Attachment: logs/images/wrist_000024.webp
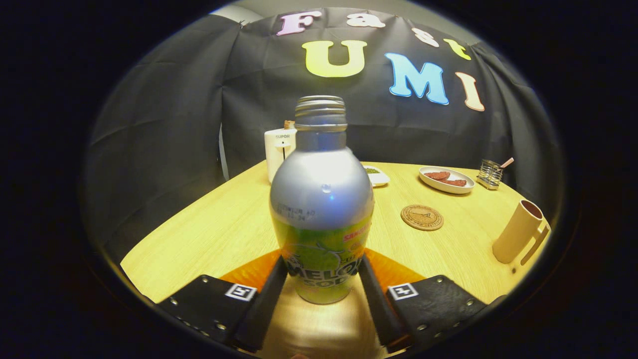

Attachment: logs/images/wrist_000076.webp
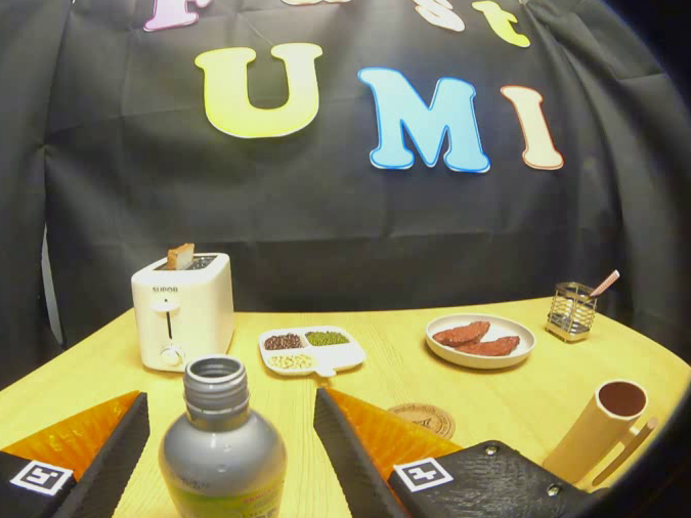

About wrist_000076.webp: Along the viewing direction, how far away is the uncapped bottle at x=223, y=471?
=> around 10.0cm
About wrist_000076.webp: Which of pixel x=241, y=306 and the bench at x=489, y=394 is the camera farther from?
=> pixel x=241, y=306
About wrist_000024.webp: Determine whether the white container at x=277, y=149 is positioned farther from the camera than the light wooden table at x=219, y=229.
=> yes
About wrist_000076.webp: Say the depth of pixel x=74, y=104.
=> around 56.7cm
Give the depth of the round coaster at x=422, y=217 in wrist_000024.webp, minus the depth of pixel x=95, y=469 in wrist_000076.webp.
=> 19.1cm
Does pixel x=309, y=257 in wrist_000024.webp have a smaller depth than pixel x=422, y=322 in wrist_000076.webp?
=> yes
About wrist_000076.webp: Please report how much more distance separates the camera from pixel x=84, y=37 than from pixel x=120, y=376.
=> around 20.4cm
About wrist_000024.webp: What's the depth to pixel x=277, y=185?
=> around 8.2cm
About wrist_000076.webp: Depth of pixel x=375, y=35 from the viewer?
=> around 70.2cm
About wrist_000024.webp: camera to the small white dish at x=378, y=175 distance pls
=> around 43.8cm
